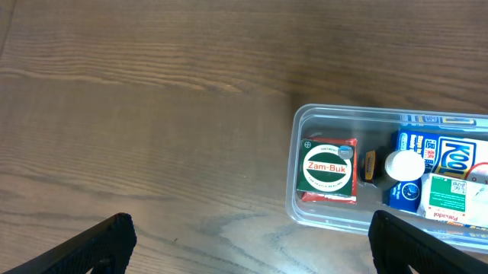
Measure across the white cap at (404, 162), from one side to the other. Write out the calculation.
Physical span ~ 3.0 cm
Edges: (404, 151), (404, 180)
Span in pixels = 180 - 151 = 29 px
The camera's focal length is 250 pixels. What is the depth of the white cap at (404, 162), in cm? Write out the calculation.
Depth = focal length * physical span / span in pixels = 250 * 3.0 / 29 = 25.9 cm
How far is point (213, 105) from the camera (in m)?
0.406
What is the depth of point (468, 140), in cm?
30.7
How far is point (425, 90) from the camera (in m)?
0.352
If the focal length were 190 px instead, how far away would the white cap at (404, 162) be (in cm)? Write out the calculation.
Depth = focal length * physical span / span in pixels = 190 * 3.0 / 29 = 19.7 cm
